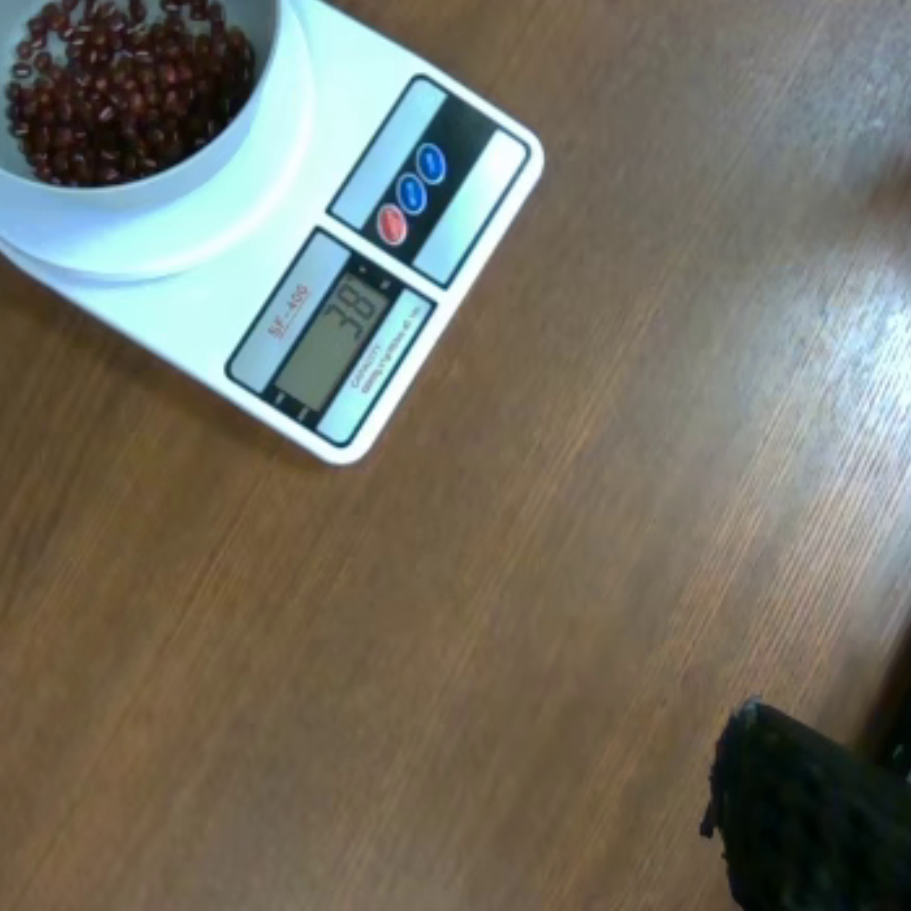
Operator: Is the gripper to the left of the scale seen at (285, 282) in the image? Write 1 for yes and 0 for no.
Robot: 0
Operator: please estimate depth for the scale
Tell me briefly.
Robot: It's 322 millimeters away.
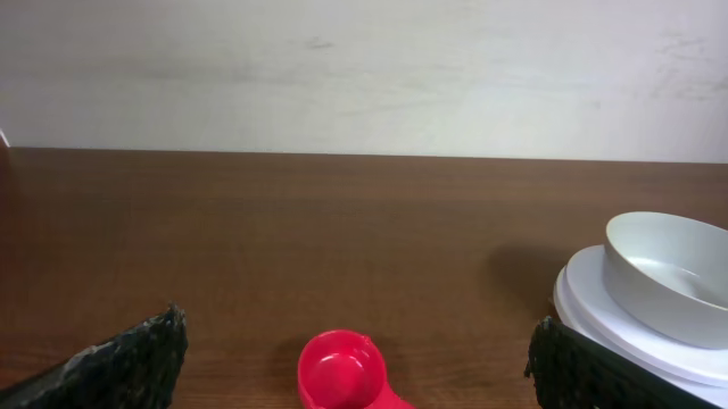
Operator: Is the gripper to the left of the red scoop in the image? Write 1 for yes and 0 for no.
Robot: 0
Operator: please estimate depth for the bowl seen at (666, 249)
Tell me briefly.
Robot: It's 323 millimeters away.
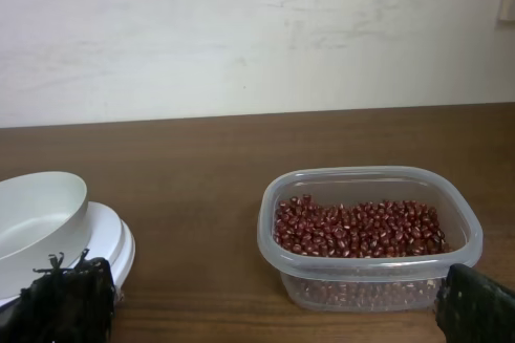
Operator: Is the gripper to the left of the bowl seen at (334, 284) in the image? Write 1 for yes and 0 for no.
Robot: 1
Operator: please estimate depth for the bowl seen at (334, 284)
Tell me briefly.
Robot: It's 242 millimeters away.
